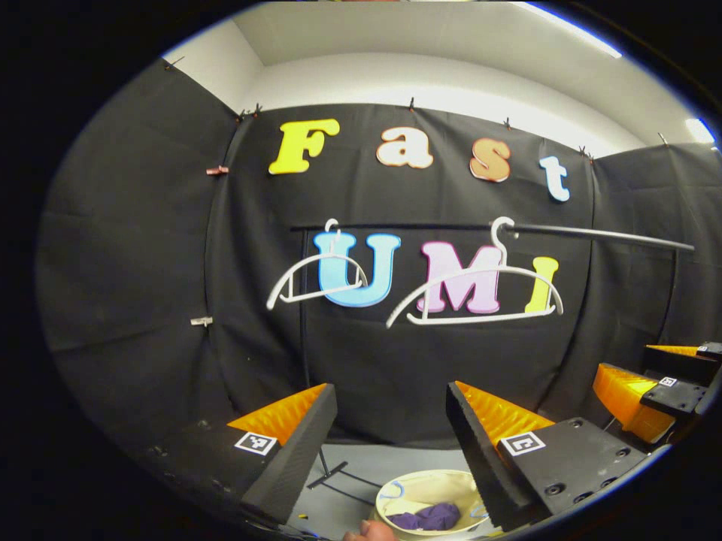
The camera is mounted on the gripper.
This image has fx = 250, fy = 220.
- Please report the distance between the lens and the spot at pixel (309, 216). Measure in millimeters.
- 714 mm
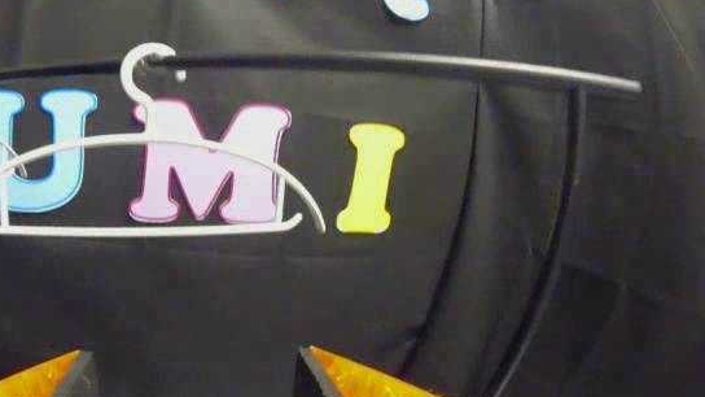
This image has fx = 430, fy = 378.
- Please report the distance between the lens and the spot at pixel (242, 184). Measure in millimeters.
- 880 mm
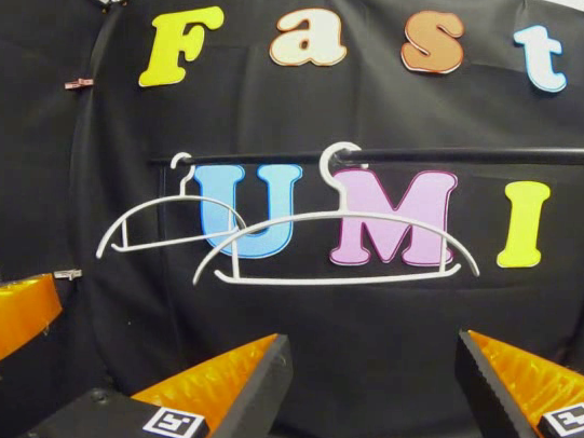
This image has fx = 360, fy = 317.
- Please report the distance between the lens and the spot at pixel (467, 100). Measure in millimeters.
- 813 mm
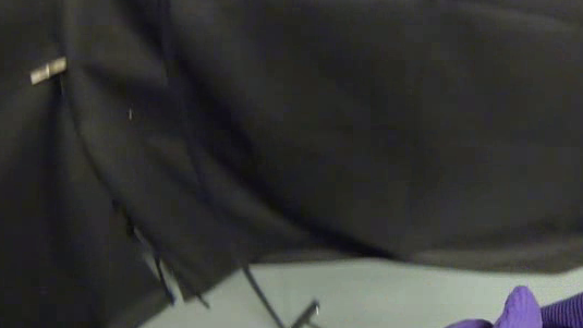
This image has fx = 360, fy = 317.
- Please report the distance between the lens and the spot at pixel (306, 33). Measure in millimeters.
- 612 mm
